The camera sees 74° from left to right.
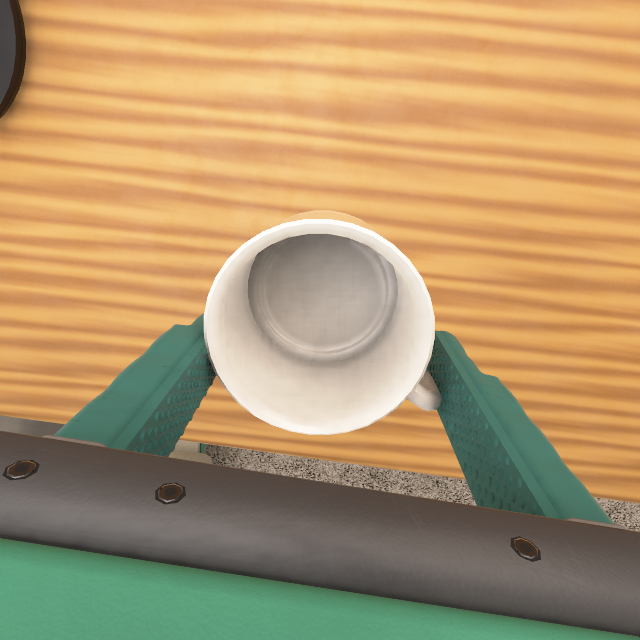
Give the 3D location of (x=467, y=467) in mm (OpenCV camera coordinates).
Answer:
(48, 48, 138)

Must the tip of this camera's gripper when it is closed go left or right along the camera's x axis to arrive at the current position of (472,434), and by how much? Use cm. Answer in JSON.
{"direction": "right", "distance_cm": 4.3}

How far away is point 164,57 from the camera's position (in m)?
0.432

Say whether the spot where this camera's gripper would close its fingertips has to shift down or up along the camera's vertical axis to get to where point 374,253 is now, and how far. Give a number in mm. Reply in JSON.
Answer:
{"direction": "up", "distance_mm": 38}

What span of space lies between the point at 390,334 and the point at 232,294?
0.074 metres

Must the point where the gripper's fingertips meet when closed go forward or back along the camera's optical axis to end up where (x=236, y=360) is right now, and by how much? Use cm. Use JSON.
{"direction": "back", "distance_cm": 4.6}

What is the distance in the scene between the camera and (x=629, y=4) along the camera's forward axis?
404 millimetres

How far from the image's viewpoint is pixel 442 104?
43.8 centimetres

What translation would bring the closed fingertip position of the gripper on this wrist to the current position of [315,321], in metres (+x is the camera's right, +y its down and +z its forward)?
(-0.009, -0.007, -0.004)

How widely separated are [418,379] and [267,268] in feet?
0.287

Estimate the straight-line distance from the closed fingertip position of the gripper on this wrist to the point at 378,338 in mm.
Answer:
22

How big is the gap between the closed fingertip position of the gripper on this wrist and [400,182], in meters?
0.313

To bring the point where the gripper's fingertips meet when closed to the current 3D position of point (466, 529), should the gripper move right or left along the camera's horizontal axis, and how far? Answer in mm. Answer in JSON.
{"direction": "right", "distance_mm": 18}

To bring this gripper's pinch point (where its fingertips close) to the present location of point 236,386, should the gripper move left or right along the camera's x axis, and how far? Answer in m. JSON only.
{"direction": "left", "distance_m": 0.037}

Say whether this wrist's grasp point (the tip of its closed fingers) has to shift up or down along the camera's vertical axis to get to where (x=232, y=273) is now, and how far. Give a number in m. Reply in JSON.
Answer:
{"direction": "up", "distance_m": 0.024}

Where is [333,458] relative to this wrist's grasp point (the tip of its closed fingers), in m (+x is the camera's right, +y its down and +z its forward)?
(0.012, 0.185, 0.383)

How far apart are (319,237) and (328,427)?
84mm

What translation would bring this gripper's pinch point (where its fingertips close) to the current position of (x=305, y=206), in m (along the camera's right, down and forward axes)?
(-0.023, -0.136, 0.269)

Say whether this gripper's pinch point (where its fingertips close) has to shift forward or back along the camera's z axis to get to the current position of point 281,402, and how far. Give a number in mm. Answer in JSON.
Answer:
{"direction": "back", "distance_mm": 42}

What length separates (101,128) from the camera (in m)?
0.457
